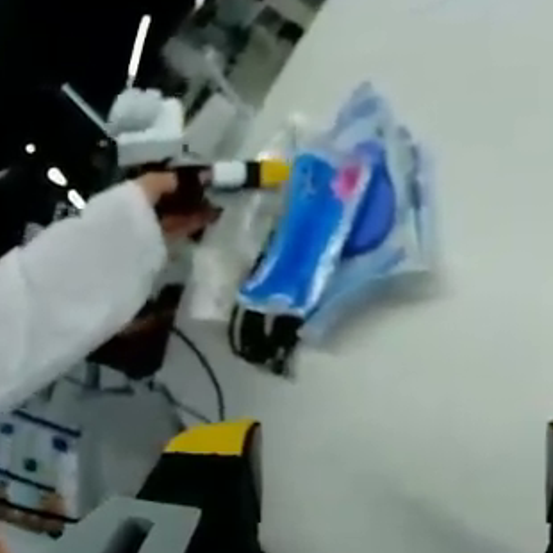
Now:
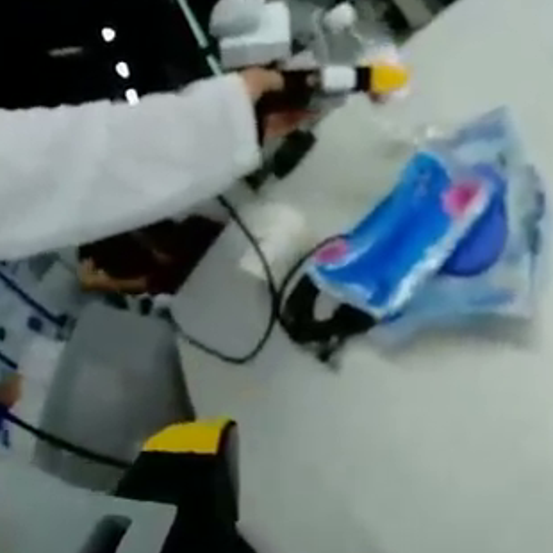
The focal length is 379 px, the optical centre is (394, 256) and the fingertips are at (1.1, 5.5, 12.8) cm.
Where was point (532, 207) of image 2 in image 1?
[411, 164]
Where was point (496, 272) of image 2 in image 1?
[392, 235]
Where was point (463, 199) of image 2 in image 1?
[350, 181]
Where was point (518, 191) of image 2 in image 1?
[397, 154]
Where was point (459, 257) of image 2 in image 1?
[356, 236]
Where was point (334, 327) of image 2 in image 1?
[279, 339]
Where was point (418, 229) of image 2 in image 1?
[317, 224]
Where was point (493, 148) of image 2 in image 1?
[370, 124]
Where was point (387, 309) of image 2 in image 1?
[308, 306]
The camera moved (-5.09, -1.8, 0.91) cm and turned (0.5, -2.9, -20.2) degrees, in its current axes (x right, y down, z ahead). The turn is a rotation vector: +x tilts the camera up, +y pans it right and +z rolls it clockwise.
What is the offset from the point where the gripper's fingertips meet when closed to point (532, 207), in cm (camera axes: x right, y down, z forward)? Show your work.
In image 1: (411, 164)
Lens distortion: too large to triangulate
Depth by eye: about 24.9 cm
Right of the camera: about 9.6 cm
Down from the camera: about -3.4 cm
Offset = (right, down, depth) - fingertips = (9.6, -3.4, 24.9) - (1.1, 5.5, 12.8) = (8.5, -8.9, 12.1) cm
Between the fingers? no
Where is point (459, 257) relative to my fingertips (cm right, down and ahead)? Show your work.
In image 1: (356, 236)
Lens distortion: small
With the camera's turn undone = (356, 236) rotated by (-0.5, 2.9, 20.2) degrees = (384, 231)
Parallax in x = 384 - 459 = -75 px
Pixels from centre = 384 - 394 = -10 px
Depth = (focal length * move right - pixels from centre * move ahead) / parallax = (379 * (-5.09) - (-10) * 0.91) / (-75) = (-1929.11 - (-9.1)) / (-75) = -1920.01 / (-75) = 25.6 cm
Right of the camera = (x - centre x) * depth / focal length = (459 - 394) * 25.6 / 379 = 4.4 cm
Down from the camera = (y - centre y) * depth / focal length = (257 - 256) * 25.6 / 379 = 0.1 cm
Offset = (right, down, depth) - fingertips = (4.4, 0.1, 25.6) - (1.1, 5.5, 12.8) = (3.3, -5.4, 12.8) cm
Between the fingers? no
